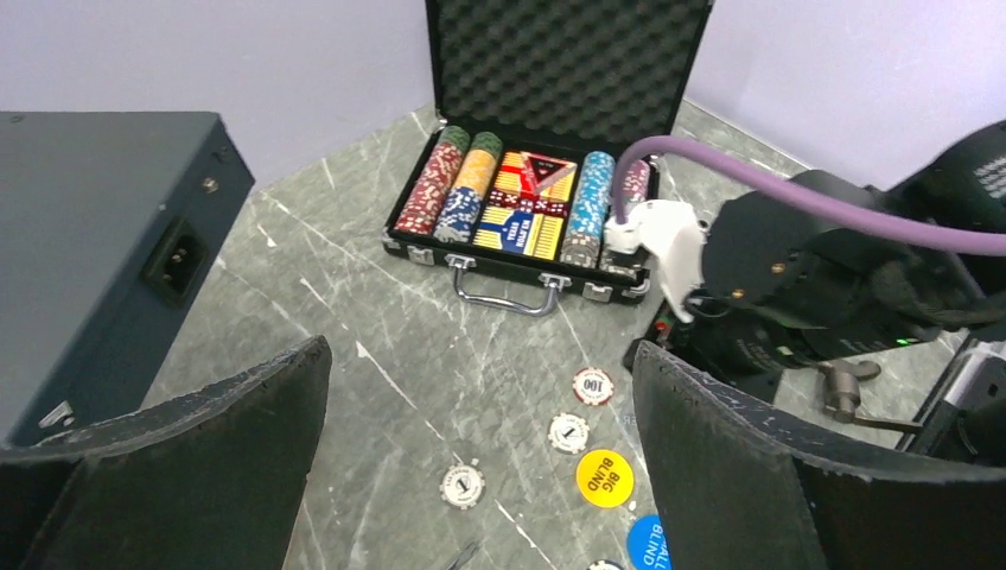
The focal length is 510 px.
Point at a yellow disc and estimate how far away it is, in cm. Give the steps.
Position in the image: (605, 480)
Edge pixels: (605, 449), (605, 507)
Size in the image = 507 - 449 = 58 px
True size ≈ 4.9 cm
Distance = focal length · true size / size in the image = 510 · 4.9 / 58 = 43.1 cm
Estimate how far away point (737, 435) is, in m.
0.082
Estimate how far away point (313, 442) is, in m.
0.136
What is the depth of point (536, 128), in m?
0.665
